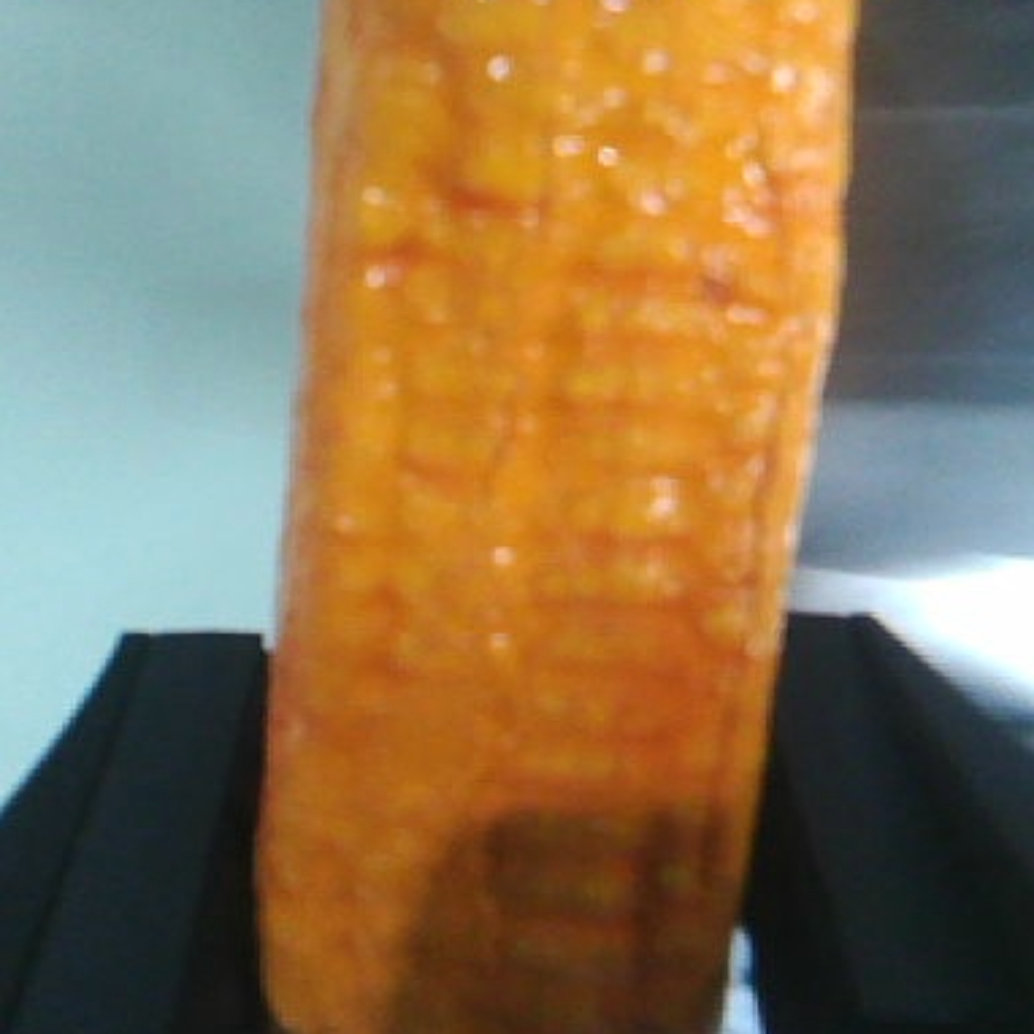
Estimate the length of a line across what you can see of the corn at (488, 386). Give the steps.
Actual size ≈ 3.3 cm
Opposite edges: (305, 372), (815, 413)
Size in pixels = √((815 − 305)² + (413 − 372)²) = 512 px
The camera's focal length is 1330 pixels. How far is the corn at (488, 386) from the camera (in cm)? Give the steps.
Depth = focal length × actual size ÷ size in pixels = 1330 × 3.3 ÷ 512 = 8.6 cm
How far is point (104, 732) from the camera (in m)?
0.092
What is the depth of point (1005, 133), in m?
0.171
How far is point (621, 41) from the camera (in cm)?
7.8
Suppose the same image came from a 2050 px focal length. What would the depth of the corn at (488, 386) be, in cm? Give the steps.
Depth = focal length × actual size ÷ size in pixels = 2050 × 3.3 ÷ 512 = 13.2 cm
